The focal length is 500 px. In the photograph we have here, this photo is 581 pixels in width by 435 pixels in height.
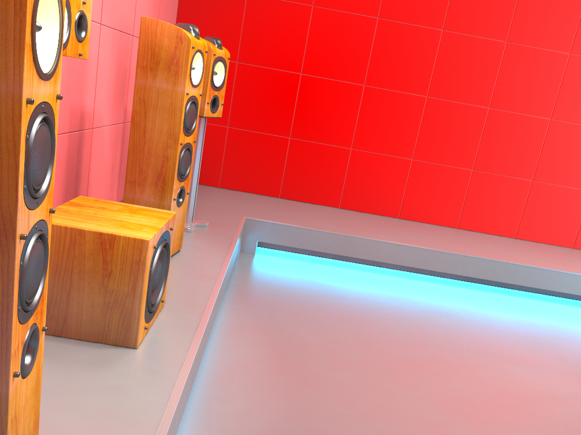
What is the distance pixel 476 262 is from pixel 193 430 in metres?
2.42

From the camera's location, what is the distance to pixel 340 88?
3.92 meters

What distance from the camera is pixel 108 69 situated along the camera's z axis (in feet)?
8.52

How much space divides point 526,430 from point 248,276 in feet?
5.39

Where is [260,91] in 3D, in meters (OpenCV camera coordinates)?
(-0.24, -0.99, 3.93)

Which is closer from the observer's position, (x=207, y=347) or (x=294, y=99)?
(x=207, y=347)

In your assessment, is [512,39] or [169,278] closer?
[169,278]

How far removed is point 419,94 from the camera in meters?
3.93

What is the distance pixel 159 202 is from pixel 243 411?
98 cm

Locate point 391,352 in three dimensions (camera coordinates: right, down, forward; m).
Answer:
(0.48, 0.64, 2.38)

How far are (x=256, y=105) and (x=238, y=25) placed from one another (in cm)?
61

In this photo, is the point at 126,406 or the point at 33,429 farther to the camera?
the point at 126,406

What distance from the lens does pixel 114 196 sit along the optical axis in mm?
3051

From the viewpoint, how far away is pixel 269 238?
133 inches

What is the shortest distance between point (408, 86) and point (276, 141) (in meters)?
1.12

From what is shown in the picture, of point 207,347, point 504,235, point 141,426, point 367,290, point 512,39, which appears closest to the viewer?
point 141,426

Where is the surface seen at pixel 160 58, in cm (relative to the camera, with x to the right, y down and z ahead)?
(-54, -67, 210)

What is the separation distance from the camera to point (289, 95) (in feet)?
12.9

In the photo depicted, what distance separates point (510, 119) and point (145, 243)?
3.41m

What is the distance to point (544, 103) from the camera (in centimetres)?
394

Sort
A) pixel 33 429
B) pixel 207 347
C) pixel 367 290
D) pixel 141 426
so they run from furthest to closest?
pixel 367 290 > pixel 207 347 > pixel 141 426 > pixel 33 429

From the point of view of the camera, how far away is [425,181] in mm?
4092

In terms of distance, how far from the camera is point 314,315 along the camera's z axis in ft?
8.64
